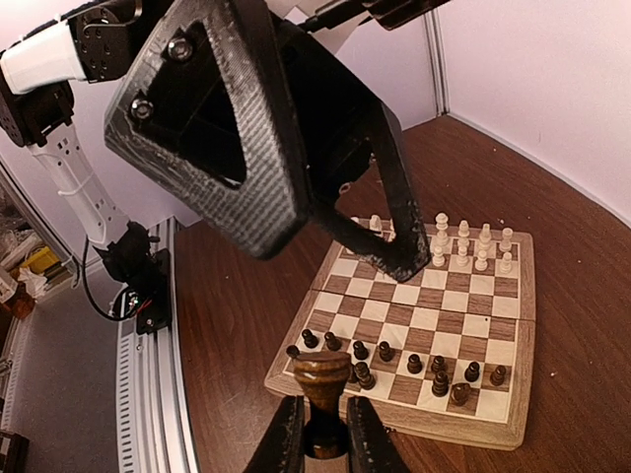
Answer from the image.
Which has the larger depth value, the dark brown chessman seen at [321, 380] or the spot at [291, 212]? the dark brown chessman seen at [321, 380]
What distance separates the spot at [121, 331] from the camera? about 50.4 cm
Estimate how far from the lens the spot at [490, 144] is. about 61.9 cm
